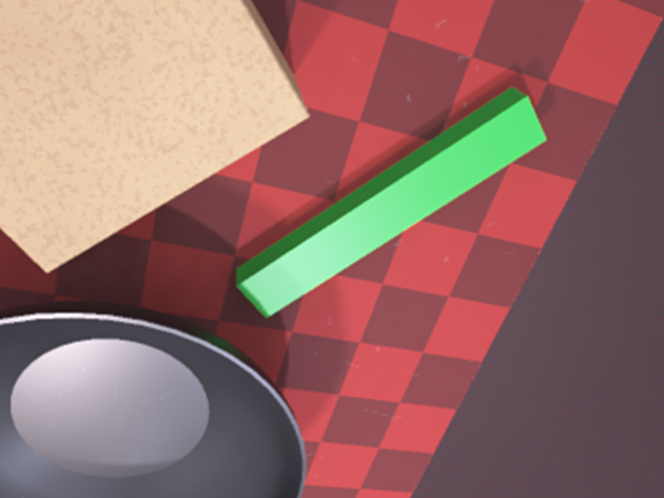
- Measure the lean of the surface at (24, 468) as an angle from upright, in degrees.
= 62
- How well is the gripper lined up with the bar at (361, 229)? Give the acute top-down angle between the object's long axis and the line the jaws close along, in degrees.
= 32
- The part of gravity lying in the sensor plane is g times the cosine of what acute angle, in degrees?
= 60
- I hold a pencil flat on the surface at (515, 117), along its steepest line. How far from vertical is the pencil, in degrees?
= 89
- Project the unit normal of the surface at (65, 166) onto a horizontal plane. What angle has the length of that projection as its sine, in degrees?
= 0
